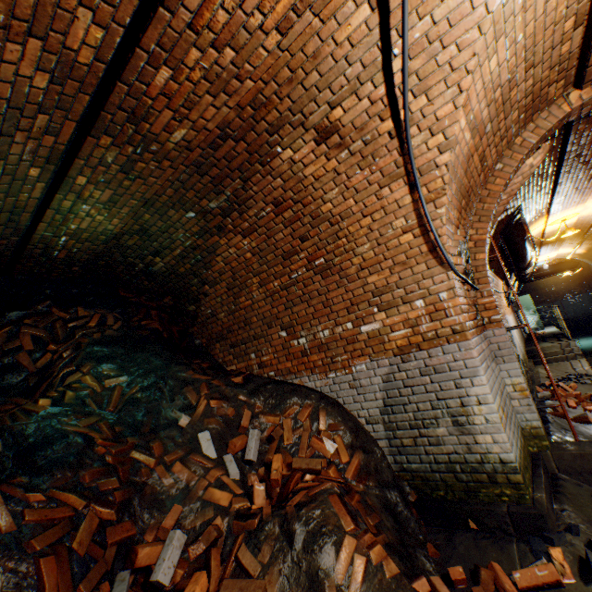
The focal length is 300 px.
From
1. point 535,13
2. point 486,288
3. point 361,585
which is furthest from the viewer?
point 486,288

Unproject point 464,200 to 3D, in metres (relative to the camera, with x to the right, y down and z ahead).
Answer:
(2.08, -1.18, 3.65)

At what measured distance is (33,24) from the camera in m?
1.72

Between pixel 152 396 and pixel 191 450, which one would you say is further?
pixel 152 396

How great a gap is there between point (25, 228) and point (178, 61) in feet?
9.79

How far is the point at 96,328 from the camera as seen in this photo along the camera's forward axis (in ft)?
14.5

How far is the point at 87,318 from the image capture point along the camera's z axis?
453cm

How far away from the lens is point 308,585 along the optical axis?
2.15 meters

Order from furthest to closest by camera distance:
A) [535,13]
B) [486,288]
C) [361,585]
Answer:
[486,288] > [535,13] > [361,585]

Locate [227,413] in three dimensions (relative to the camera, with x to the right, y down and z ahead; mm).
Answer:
(-840, 1426, 3607)

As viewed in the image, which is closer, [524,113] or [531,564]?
[531,564]

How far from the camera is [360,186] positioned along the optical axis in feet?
10.6

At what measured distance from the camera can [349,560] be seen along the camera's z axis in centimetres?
223

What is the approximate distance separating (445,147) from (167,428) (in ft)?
13.3

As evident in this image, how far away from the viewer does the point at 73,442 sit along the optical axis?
2.60 meters

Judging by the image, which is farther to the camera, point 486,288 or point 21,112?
point 486,288

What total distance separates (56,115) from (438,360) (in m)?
4.18

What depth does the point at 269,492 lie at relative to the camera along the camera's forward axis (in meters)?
3.18

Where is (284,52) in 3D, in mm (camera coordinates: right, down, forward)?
(-88, -1856, 2254)

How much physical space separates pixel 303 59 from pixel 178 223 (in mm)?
2533

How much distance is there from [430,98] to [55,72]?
2.89 meters

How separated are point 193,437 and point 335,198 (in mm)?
3119

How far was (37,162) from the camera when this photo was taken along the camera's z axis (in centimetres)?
273
